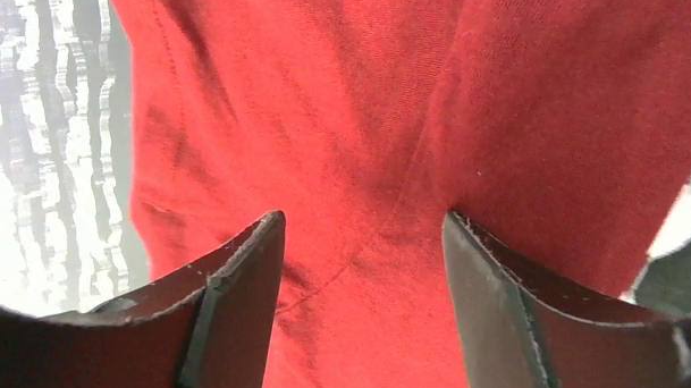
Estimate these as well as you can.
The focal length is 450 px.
the cloth near (364, 61) lateral displacement = Right by 1 mm
